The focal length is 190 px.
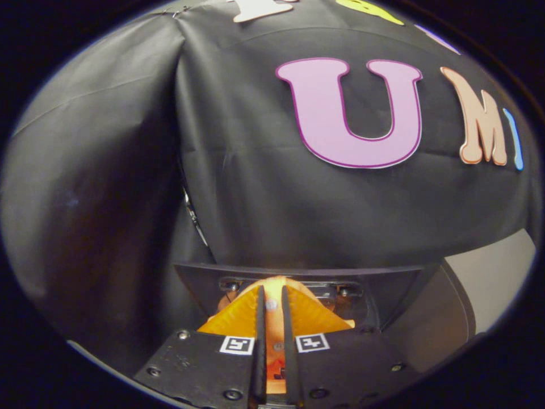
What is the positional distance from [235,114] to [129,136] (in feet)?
0.74

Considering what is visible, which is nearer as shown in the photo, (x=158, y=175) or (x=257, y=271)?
(x=257, y=271)

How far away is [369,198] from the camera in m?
0.37

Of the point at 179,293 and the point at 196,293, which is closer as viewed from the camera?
the point at 196,293

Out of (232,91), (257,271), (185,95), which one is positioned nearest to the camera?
(257,271)

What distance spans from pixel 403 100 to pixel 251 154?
357 mm

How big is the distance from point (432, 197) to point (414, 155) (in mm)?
126

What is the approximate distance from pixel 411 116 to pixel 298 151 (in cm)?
26.4

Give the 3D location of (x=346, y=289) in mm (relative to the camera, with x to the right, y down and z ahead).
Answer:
(88, 116, 189)

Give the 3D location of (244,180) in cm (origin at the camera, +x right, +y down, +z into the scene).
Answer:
(-6.3, -6.1, 41.3)

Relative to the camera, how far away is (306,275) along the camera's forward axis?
19.2 centimetres

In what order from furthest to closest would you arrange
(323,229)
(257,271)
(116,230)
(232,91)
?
1. (323,229)
2. (232,91)
3. (116,230)
4. (257,271)

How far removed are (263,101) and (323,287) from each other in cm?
39.8

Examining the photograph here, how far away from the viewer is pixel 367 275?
177mm

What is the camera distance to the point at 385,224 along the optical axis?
380 millimetres

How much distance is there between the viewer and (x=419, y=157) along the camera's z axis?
291 mm

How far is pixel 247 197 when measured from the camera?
425mm

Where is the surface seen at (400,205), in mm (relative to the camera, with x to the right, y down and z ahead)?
(290, -1, 352)

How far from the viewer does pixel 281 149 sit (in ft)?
1.25

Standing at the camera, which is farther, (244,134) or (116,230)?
(244,134)

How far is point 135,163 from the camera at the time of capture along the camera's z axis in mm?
257

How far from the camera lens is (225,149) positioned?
382 mm

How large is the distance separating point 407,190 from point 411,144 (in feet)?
0.39
